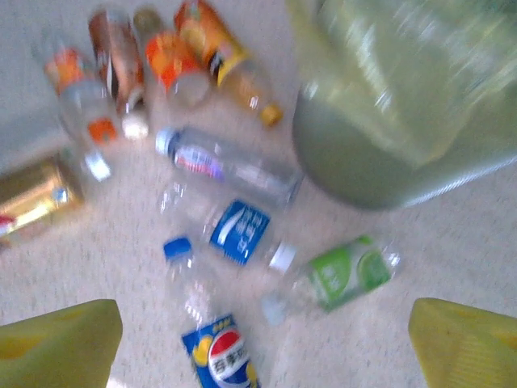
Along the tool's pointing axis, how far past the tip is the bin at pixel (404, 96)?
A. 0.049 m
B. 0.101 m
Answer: B.
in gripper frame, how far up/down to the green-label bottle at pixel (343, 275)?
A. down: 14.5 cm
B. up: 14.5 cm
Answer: A.
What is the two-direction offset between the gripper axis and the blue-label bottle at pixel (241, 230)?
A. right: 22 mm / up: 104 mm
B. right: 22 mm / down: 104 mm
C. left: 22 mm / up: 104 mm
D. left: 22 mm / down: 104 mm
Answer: D.
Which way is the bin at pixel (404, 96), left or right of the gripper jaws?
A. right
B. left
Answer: A.
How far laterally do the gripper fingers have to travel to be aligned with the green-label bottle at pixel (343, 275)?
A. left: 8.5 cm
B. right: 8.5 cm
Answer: B.
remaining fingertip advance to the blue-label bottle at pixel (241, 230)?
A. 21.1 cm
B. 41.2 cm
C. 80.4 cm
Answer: A.
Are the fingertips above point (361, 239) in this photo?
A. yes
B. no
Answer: B.
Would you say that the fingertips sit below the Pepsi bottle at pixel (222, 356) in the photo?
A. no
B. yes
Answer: A.
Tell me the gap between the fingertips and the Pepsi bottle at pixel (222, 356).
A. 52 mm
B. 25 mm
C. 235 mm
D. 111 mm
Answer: C.
